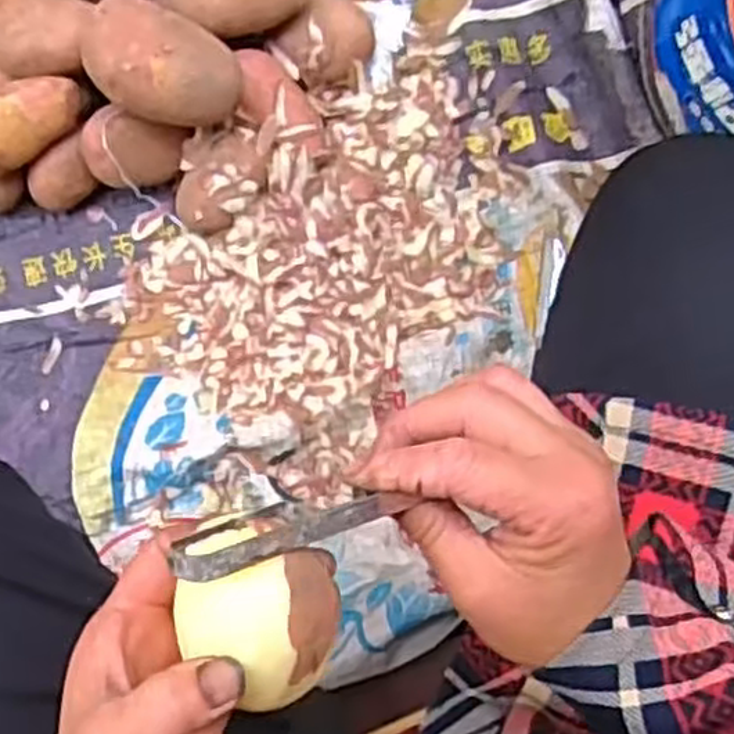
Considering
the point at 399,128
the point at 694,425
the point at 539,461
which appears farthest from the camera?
the point at 399,128

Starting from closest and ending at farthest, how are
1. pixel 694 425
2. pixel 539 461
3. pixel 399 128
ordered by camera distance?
1. pixel 539 461
2. pixel 694 425
3. pixel 399 128

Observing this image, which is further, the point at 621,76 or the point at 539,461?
the point at 621,76

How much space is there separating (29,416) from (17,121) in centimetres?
24.4

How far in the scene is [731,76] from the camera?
2.271 ft

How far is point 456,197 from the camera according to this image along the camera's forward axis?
33.66 inches

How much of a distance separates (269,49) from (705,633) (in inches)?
24.91

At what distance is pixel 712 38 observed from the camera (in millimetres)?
689

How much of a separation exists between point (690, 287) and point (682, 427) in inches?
2.90

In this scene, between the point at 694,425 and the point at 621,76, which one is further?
the point at 621,76

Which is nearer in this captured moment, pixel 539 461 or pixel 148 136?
pixel 539 461

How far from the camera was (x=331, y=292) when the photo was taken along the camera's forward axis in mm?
831

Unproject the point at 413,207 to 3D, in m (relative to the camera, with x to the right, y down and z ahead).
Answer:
(0.038, -0.136, 0.847)

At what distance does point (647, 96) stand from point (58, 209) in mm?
495

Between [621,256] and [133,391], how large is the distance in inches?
17.56

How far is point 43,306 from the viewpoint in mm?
837

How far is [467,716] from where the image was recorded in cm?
44.3

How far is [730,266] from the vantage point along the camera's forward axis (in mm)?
511

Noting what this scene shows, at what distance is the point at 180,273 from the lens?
2.762 feet

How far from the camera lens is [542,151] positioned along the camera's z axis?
83.9cm

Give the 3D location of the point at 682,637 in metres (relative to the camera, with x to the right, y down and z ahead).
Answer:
(0.115, 0.099, 0.354)

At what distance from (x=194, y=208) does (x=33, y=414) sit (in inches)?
8.89

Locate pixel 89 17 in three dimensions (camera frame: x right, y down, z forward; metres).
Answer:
(-0.215, -0.268, 0.752)
